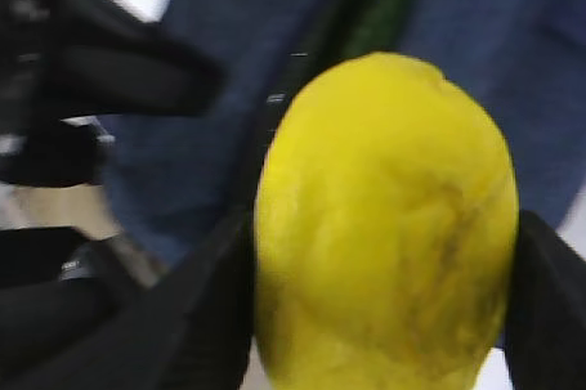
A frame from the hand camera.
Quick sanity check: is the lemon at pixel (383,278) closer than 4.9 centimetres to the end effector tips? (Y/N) Y
